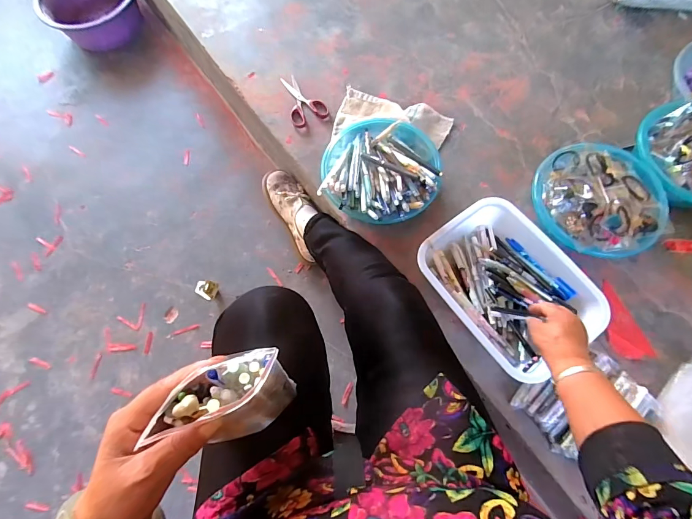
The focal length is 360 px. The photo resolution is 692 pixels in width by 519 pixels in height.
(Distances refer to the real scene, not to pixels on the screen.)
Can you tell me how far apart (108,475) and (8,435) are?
810 mm

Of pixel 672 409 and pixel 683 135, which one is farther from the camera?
pixel 683 135

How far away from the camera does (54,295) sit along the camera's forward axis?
0.864 meters

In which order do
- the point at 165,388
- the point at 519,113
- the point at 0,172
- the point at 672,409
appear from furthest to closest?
1. the point at 0,172
2. the point at 519,113
3. the point at 672,409
4. the point at 165,388

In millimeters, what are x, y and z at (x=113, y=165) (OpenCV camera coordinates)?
(-648, -262, 1016)

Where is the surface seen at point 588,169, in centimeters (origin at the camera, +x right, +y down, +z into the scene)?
(44.6, -16.6, 65.9)

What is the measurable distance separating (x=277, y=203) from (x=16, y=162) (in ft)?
2.484

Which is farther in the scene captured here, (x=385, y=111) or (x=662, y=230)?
(x=385, y=111)

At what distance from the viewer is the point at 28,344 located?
32.13 inches

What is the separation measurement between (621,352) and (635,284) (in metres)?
0.148

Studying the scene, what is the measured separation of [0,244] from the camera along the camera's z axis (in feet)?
2.944

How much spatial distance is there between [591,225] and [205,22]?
3.248ft

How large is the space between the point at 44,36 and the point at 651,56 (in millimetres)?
1712

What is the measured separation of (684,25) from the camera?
0.920 metres

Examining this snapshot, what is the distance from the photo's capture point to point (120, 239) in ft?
2.973

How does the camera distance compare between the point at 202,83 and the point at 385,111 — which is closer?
the point at 385,111

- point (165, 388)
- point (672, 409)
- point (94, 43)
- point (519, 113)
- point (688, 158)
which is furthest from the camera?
point (94, 43)

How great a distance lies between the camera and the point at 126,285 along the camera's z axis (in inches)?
34.36

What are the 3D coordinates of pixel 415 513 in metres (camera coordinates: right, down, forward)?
(0.048, 0.176, 0.244)

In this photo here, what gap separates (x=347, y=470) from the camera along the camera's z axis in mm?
344

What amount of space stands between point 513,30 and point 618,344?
77.8 centimetres

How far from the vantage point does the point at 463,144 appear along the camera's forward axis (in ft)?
2.594

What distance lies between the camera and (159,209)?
0.955 m
